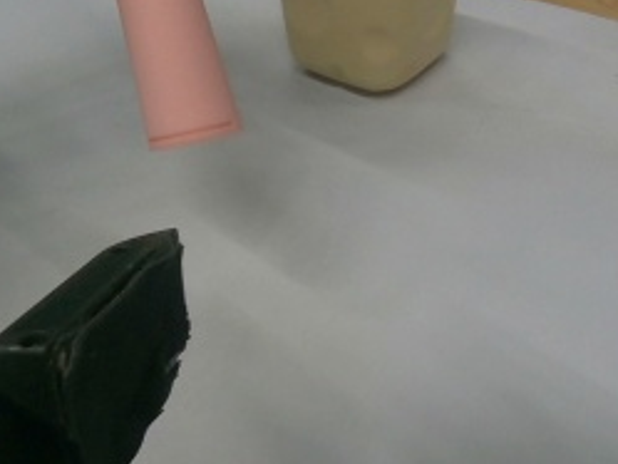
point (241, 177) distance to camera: 10.6 inches
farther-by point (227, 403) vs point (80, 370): 4.7 inches
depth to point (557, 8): 14.8 inches
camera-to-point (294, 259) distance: 9.0 inches
